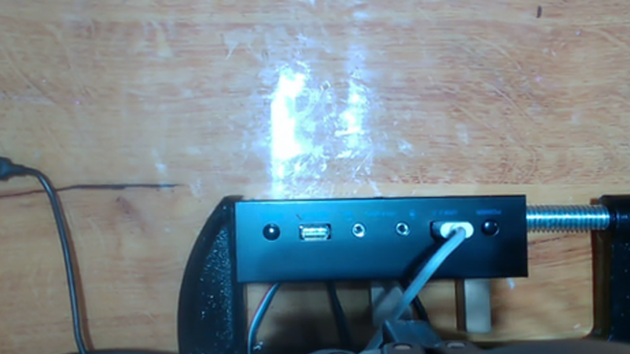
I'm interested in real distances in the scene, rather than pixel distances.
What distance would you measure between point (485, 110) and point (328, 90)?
0.332ft

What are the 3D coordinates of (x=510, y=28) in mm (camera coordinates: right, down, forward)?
(125, -95, 402)

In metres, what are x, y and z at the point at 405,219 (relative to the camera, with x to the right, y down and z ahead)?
(0.046, 0.021, 0.313)

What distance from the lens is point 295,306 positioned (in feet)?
1.276

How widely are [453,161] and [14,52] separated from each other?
28.7 cm

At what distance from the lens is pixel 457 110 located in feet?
1.307

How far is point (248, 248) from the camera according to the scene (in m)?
0.310

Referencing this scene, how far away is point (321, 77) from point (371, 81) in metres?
0.032

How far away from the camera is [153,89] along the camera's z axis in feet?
1.290

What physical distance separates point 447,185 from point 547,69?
98 millimetres

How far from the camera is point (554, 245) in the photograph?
15.62 inches

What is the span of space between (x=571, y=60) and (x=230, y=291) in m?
0.261

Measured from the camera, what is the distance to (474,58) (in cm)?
40.0

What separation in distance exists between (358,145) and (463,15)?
4.20 inches

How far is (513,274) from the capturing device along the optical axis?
0.314 meters

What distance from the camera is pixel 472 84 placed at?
1.310 feet

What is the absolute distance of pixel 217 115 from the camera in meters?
0.394

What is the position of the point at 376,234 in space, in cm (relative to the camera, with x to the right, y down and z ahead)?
(3.1, 2.9, 31.2)
